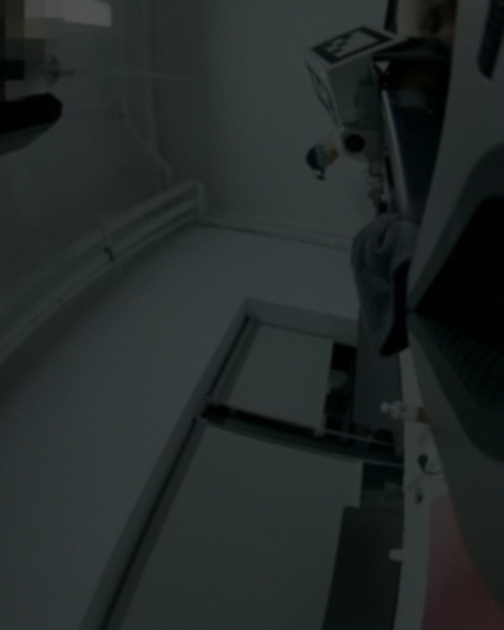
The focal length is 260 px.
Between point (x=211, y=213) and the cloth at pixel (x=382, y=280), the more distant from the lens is point (x=211, y=213).
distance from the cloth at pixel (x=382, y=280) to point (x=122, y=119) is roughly 3.2 m
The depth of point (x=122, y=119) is 2.2 m.
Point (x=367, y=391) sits 1.1 m from the camera.
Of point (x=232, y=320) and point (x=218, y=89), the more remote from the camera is point (x=218, y=89).
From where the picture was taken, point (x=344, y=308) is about 1.7 m away.
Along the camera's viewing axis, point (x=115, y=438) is 1.0 m out.
